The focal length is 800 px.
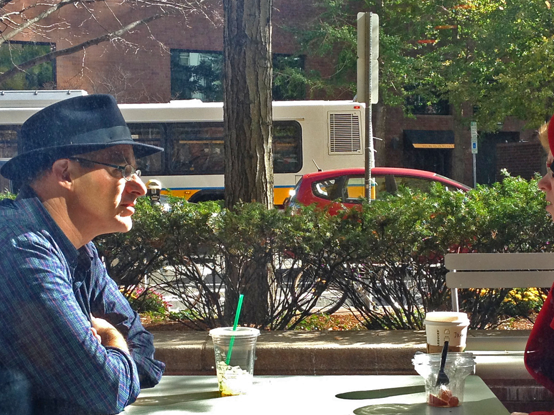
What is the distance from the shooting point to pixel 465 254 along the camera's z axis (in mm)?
4538

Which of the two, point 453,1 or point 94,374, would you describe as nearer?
point 94,374

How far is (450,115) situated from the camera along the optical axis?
29.0m

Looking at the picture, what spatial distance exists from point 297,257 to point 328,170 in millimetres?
11654

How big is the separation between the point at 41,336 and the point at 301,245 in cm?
309

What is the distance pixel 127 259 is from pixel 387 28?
18.2 m

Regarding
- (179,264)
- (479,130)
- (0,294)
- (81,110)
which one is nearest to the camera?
(0,294)

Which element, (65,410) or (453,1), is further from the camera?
(453,1)

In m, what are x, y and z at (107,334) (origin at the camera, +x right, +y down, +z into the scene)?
(-0.49, 0.36, 2.32)

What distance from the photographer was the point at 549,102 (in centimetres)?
2094

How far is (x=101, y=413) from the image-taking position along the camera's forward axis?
2.11 meters

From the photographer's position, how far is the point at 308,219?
511 centimetres

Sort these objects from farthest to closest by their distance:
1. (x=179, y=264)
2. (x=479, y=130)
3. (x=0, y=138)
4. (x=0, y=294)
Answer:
(x=479, y=130) → (x=0, y=138) → (x=179, y=264) → (x=0, y=294)

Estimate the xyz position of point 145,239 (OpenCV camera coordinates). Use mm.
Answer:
(-851, 212, 5257)

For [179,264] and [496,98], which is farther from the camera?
[496,98]

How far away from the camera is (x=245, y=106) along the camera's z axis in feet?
19.8

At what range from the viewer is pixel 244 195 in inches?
238

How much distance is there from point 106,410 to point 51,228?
533mm

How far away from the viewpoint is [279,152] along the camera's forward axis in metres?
19.9

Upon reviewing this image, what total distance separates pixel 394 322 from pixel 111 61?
19.9 m

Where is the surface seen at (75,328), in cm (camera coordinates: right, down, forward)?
(-51, 30, 203)

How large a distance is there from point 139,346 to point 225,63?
3935 mm

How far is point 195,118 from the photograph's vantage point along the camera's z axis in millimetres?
19758
